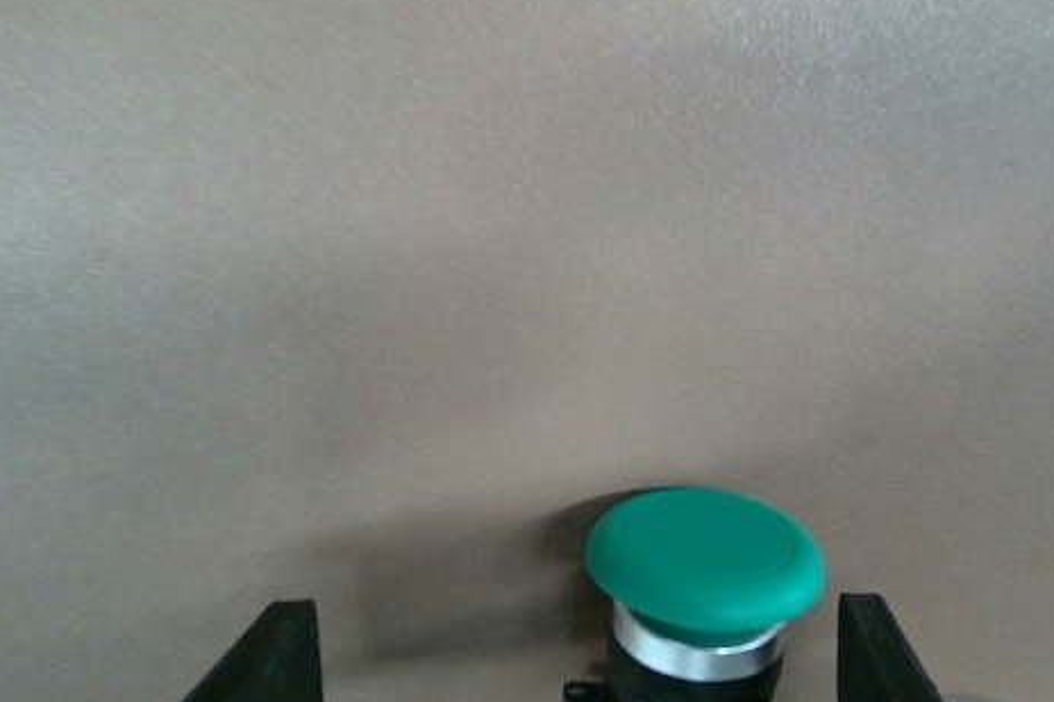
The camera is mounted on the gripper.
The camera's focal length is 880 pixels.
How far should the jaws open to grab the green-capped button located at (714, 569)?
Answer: 3.8cm
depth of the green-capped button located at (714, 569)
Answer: 13.9cm
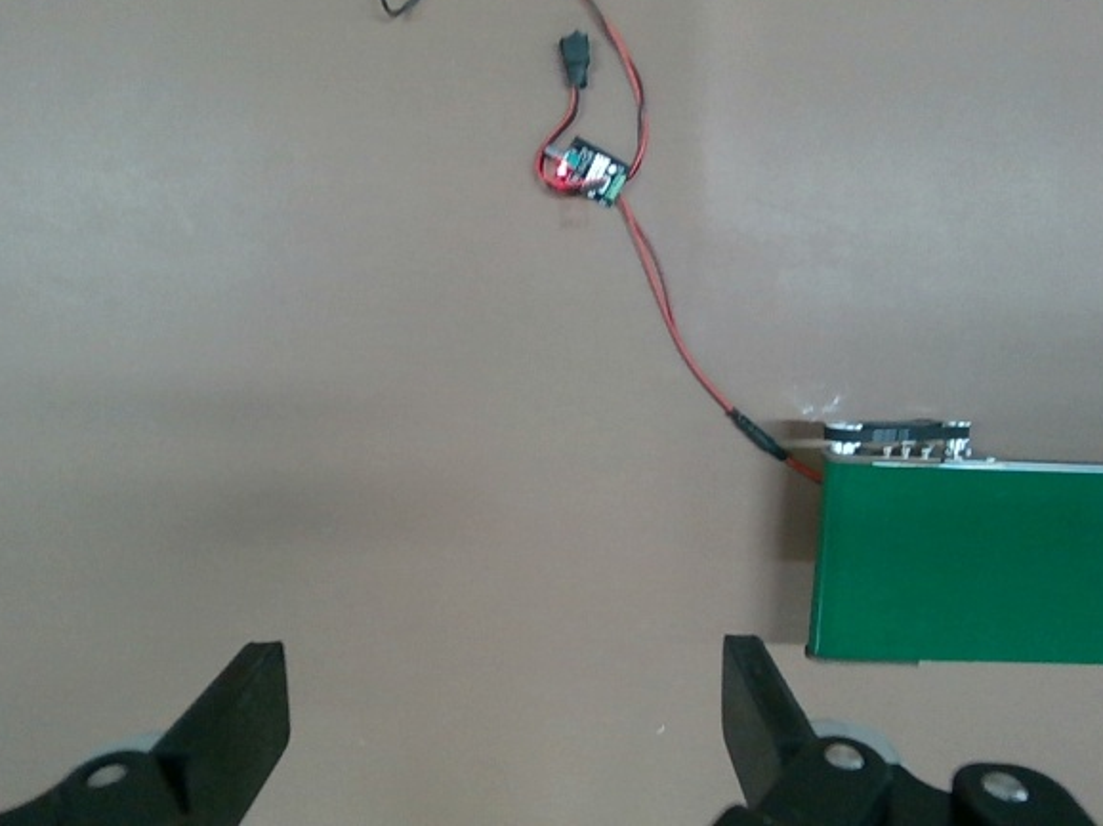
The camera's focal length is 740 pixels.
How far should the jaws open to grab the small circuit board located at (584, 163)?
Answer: 3.4cm
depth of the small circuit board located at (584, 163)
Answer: 55.6cm
